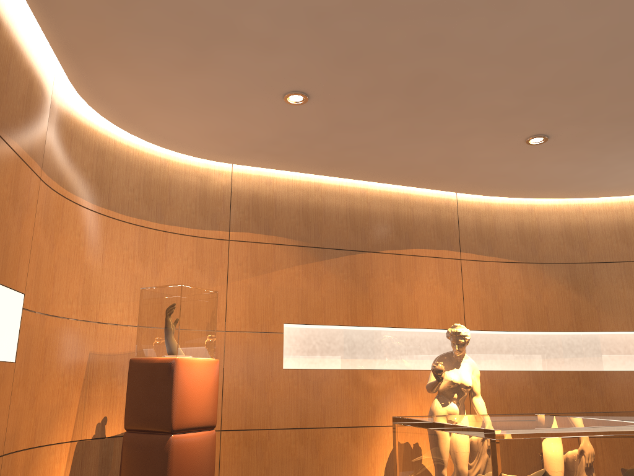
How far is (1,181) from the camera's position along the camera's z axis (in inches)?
116

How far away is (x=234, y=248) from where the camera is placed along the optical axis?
507 cm

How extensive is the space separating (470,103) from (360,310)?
2253 millimetres

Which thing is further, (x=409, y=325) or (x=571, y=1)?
(x=409, y=325)

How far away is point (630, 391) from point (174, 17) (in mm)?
5532

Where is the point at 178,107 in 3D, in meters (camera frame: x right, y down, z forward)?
(-1.03, -0.97, 4.09)

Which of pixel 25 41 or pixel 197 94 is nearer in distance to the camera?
pixel 25 41

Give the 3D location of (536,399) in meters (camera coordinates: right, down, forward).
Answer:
(2.26, 1.66, 5.66)

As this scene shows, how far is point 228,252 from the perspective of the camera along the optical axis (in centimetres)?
505

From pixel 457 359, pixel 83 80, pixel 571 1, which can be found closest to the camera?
pixel 571 1

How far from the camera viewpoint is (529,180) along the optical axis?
5.55m

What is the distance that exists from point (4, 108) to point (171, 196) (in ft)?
6.54

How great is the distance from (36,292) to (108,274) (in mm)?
792

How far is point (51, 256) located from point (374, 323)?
2967 mm

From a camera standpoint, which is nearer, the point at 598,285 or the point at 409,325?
the point at 409,325

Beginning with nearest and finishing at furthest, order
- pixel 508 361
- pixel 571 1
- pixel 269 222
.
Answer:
pixel 571 1, pixel 269 222, pixel 508 361

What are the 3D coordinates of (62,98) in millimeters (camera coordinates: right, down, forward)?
(-1789, -983, 3865)

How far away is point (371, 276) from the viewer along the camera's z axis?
17.9 feet

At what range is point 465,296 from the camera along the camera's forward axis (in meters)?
5.77

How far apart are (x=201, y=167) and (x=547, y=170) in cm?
330

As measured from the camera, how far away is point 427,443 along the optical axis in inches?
69.5

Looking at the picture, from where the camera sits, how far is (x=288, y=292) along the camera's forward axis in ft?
16.9

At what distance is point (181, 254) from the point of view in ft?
15.9
